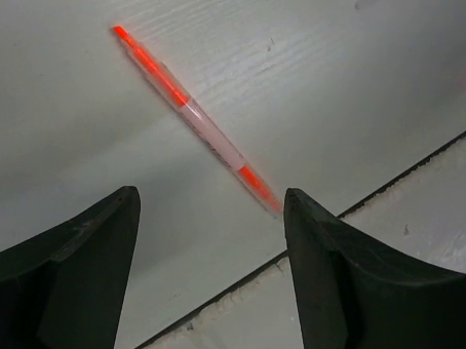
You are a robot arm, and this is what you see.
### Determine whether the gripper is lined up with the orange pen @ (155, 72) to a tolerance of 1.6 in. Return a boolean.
true

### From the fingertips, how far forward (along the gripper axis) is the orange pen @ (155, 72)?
Roughly 6.1 cm.

